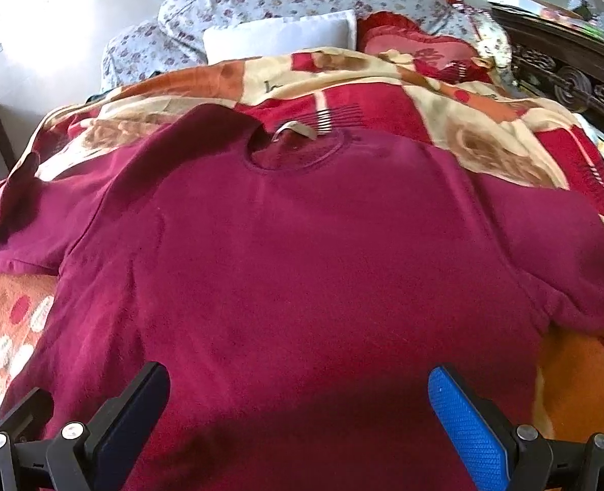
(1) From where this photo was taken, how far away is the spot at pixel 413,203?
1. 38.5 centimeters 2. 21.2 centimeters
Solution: 2.
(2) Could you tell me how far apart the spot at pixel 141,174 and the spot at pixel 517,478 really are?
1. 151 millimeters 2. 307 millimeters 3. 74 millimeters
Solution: 2.
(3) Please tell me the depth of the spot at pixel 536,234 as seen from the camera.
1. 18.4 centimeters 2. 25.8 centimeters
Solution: 1.
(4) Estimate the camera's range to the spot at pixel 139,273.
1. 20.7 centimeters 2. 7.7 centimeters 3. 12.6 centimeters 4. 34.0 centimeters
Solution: 1.
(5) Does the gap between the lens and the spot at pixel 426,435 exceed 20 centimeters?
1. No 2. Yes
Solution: 1.
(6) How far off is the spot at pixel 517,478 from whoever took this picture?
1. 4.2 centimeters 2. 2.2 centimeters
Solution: 1.
